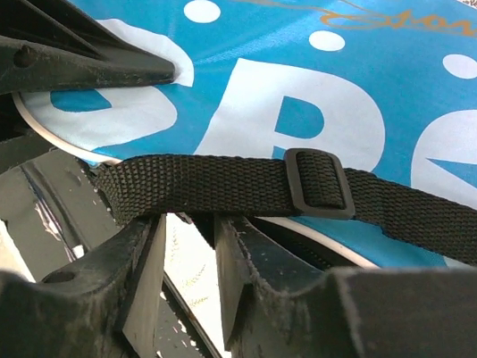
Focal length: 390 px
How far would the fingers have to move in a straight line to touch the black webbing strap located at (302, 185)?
Approximately 4.5 cm.

